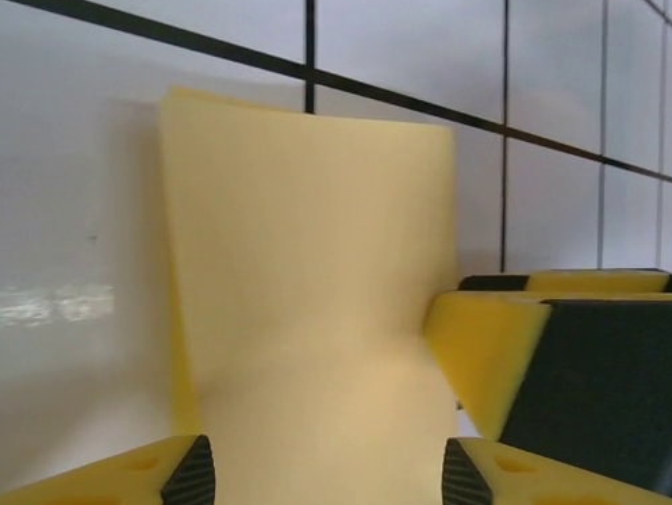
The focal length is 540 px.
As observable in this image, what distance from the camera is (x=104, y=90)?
0.334 ft

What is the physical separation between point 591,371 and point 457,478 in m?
0.045

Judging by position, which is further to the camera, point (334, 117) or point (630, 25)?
point (630, 25)

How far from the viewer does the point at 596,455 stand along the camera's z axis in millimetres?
111

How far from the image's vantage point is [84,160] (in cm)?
9.9

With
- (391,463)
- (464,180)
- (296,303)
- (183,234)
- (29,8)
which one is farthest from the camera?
(464,180)

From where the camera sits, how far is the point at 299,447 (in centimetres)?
13.7

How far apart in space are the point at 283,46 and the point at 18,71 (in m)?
0.062

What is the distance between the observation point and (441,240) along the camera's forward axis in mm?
177

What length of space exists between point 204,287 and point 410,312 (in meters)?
0.073

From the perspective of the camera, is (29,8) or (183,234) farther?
(183,234)

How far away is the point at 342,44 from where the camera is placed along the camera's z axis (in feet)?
0.480

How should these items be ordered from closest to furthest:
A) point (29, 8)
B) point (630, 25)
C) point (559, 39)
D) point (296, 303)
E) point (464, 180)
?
point (29, 8), point (296, 303), point (464, 180), point (559, 39), point (630, 25)

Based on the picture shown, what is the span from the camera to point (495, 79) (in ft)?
0.664

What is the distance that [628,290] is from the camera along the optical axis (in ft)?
0.531

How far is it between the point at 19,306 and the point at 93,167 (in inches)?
1.13

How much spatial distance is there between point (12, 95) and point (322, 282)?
8.1cm

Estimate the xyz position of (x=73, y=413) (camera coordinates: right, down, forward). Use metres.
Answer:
(-0.049, 0.030, 0.098)

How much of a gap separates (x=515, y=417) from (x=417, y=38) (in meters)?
0.116

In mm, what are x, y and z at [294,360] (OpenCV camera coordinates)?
(-11, 28, 135)

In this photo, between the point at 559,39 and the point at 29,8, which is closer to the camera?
the point at 29,8

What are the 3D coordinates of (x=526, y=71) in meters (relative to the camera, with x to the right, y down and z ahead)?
(0.077, -0.073, 0.219)

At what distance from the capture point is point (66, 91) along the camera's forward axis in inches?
3.82
